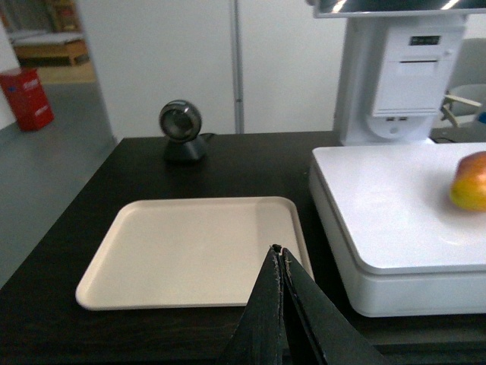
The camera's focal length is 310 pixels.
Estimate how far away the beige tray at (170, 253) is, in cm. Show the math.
Actual size ≈ 30.6 cm
Endpoints: (95, 256), (305, 249)
Apparent size = √((305 - 95)² + (256 - 249)²) = 210 px
Depth = focal length · actual size / apparent size = 310 · 30.6 / 210 = 45.2 cm
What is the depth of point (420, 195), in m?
0.41
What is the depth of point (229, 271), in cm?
42.2
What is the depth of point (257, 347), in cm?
6.2
